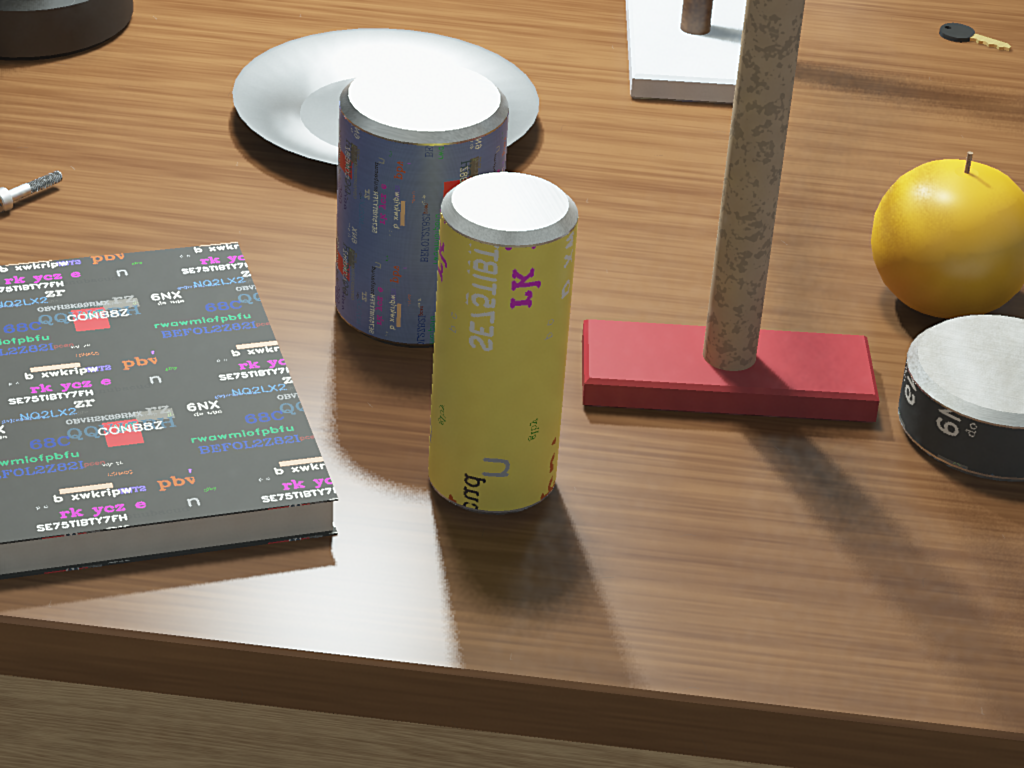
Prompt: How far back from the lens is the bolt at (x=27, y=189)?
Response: 1.166 m.

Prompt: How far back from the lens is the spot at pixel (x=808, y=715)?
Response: 0.895 m.

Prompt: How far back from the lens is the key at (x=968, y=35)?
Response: 1.384 m.

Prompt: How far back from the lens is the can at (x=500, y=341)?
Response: 0.931 m.

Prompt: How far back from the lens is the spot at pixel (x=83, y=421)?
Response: 0.990 m.

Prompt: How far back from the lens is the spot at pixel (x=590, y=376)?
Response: 1.045 m.

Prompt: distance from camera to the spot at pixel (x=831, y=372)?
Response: 1.059 m.

